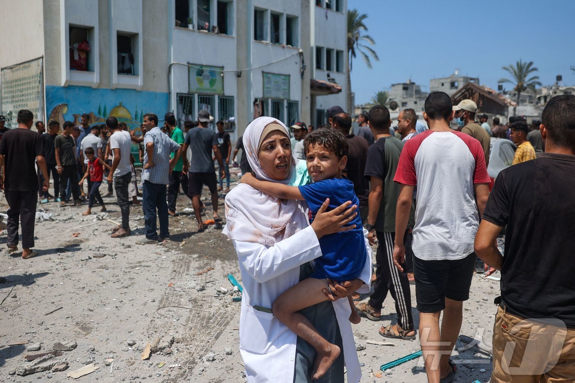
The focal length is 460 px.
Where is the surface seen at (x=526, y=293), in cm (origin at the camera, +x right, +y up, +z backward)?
(115, -49, -220)

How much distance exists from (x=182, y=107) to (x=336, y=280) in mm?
17942

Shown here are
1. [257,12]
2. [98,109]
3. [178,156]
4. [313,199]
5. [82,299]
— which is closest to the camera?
[313,199]

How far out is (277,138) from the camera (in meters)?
2.15

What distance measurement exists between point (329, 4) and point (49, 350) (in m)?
25.9

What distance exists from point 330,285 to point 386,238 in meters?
2.37

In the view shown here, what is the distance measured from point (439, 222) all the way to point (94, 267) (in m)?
5.19

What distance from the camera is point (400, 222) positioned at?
3.50 meters

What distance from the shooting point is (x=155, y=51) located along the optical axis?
18.0 metres

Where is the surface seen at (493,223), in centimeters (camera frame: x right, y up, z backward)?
(104, -16, -230)

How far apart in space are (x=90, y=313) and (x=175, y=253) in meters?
2.37

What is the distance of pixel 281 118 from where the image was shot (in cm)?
2272

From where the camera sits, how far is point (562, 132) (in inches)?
86.2

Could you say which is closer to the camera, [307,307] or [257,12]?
[307,307]

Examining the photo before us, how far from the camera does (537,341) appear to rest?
7.02 feet

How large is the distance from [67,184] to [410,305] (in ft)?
33.8

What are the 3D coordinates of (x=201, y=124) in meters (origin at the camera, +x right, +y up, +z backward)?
(-1.70, 1.31, -9.02)

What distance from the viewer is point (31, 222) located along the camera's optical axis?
6.97 metres

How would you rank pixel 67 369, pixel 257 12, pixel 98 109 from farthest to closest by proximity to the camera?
pixel 257 12 > pixel 98 109 > pixel 67 369

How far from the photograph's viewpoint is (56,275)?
6.25 metres

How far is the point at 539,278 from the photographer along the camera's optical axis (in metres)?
2.16

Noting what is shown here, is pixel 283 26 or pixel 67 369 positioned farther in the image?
pixel 283 26

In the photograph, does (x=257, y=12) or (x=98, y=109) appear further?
(x=257, y=12)
